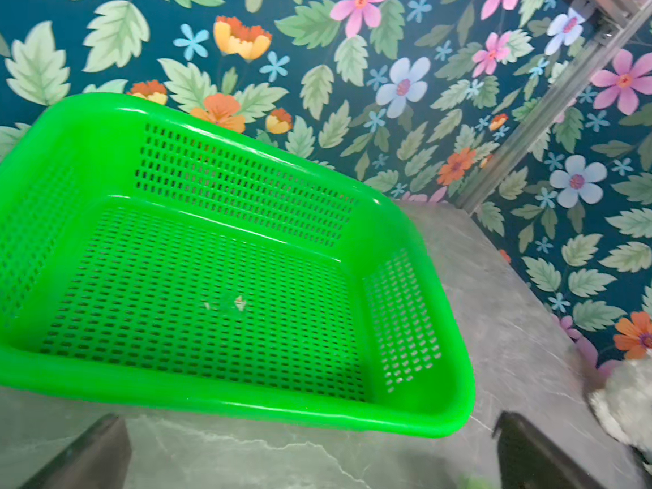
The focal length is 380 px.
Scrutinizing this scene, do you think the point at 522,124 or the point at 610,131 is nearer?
the point at 610,131

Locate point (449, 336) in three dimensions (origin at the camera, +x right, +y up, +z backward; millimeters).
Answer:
(111, -77, -353)

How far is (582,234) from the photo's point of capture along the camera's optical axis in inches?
27.86

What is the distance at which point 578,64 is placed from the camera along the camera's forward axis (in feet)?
2.177

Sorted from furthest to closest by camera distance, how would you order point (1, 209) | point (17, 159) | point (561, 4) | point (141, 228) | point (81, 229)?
point (561, 4) → point (141, 228) → point (81, 229) → point (17, 159) → point (1, 209)

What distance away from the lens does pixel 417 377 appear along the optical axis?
358 mm

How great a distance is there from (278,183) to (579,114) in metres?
0.607

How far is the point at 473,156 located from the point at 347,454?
1.952 feet

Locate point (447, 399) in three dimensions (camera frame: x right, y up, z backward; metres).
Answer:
(0.097, -0.117, -0.317)

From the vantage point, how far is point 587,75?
0.662 metres

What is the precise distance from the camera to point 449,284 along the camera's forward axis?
23.49 inches

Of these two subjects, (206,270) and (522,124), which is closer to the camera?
(206,270)

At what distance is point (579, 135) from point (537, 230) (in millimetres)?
182

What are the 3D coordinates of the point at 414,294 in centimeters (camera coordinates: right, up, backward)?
(9.0, -4.7, -39.7)

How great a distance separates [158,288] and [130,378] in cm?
16.2

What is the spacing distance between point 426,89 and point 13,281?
525 mm

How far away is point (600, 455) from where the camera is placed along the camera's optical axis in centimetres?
50.4

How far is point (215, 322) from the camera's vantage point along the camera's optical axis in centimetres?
35.7

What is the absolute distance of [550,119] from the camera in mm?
717

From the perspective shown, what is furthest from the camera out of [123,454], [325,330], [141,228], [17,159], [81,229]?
[325,330]

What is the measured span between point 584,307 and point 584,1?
0.486 metres

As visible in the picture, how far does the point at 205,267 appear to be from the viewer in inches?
15.22

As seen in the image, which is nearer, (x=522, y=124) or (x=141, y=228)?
(x=141, y=228)
